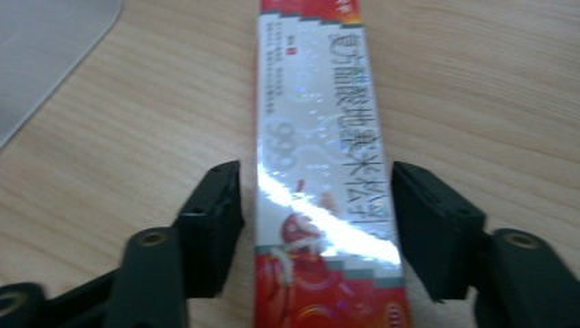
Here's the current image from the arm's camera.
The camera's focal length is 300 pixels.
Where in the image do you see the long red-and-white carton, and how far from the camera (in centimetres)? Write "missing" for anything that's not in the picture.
318,123, 9 cm
